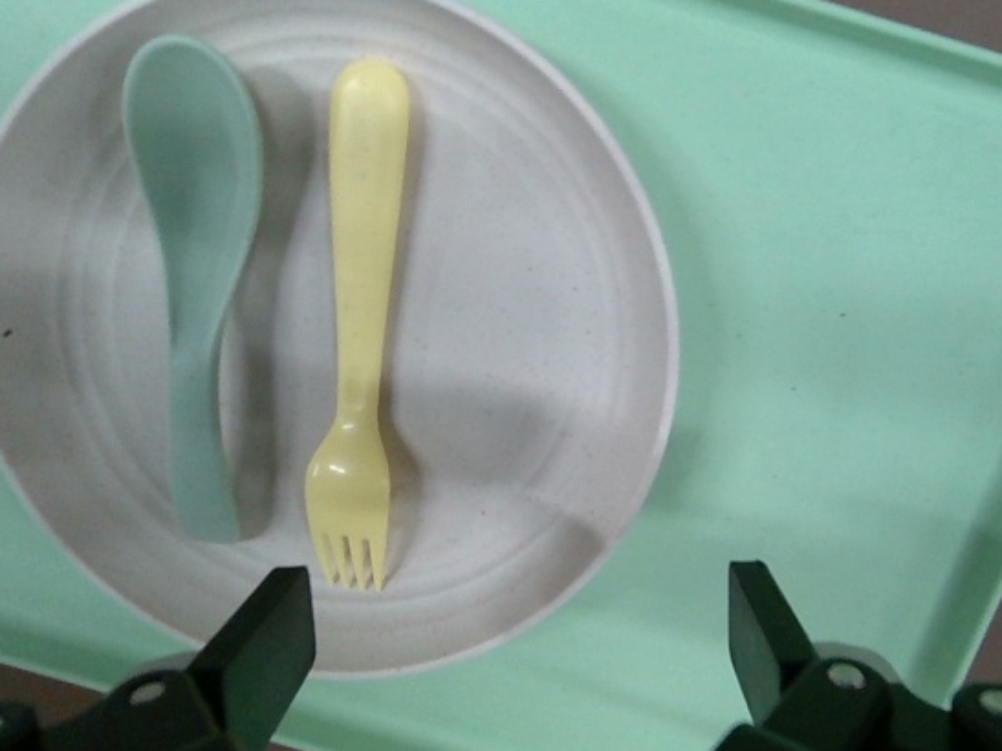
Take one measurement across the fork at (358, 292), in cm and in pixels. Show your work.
Physical span ≈ 15.8 cm
Edges: (343, 585), (371, 60)
Apparent span = √((371 − 343)² + (585 − 60)²) = 526 px
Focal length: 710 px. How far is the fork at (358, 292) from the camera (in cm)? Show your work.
Distance from the camera = focal length × physical span / apparent span = 710 × 15.8 / 526 = 21.3 cm
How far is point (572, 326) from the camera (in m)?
0.21
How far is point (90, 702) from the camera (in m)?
0.25
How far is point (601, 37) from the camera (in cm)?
19.6
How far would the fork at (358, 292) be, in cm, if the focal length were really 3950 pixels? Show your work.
Distance from the camera = focal length × physical span / apparent span = 3950 × 15.8 / 526 = 118.7 cm
